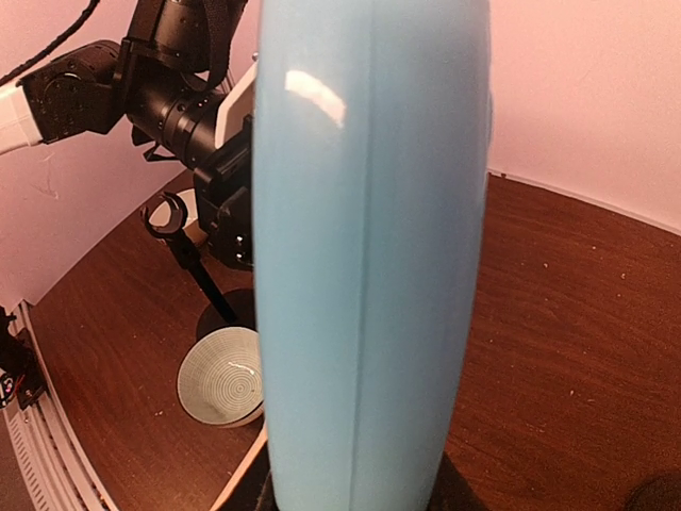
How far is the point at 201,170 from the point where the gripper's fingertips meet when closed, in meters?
0.157

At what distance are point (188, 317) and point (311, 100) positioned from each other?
490mm

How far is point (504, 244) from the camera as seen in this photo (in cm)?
45.4

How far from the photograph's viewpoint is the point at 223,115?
0.199m

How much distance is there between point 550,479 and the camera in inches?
9.72

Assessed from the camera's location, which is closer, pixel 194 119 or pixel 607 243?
pixel 194 119

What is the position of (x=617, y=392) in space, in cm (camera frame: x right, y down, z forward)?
(28.3, 14.5, 28.2)

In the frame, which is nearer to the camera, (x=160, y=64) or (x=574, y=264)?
(x=160, y=64)

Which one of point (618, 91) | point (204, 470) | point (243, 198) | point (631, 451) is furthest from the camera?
point (618, 91)

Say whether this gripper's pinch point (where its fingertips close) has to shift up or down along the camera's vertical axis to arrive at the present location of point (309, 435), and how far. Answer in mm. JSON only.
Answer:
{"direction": "up", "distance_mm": 28}

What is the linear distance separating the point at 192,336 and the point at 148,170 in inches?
20.82

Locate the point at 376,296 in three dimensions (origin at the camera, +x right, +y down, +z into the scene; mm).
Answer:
(4, 5, 42)

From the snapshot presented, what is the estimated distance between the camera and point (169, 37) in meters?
0.181

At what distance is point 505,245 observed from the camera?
452 millimetres

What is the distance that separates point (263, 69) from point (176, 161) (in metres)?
0.909

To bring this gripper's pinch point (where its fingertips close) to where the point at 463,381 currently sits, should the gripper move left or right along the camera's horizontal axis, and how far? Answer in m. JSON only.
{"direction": "right", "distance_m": 0.118}

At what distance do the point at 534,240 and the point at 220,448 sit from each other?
0.466 metres

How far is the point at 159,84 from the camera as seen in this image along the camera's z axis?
0.208 metres

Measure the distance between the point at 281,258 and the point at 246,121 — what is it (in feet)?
0.608

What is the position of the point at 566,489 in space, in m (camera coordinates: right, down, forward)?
(0.200, 0.214, 0.236)

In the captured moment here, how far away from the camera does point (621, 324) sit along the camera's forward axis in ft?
1.089

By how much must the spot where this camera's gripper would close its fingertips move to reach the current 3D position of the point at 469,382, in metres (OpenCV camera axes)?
(0.124, 0.077, 0.244)

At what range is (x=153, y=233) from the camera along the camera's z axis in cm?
28.7

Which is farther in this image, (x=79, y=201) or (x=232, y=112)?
(x=79, y=201)

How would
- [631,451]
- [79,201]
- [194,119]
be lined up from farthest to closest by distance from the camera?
[79,201], [631,451], [194,119]

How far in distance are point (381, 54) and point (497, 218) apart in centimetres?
50.1

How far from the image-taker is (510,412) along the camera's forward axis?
0.303m
